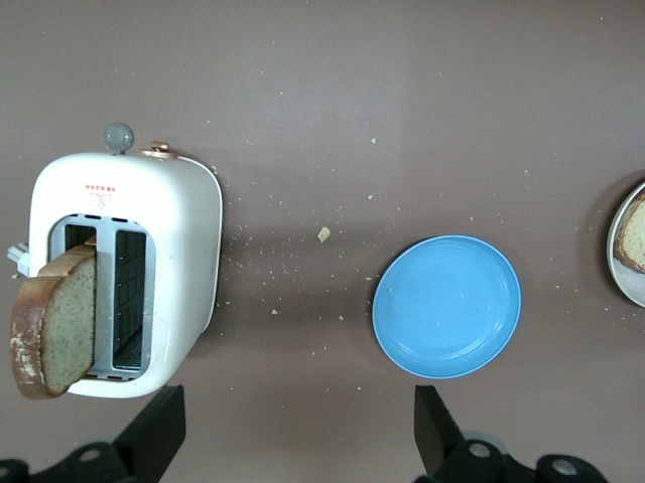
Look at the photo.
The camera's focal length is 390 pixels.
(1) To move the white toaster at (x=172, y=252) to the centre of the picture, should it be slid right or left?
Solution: Right.
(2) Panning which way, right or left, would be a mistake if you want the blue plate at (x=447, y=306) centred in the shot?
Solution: Left.
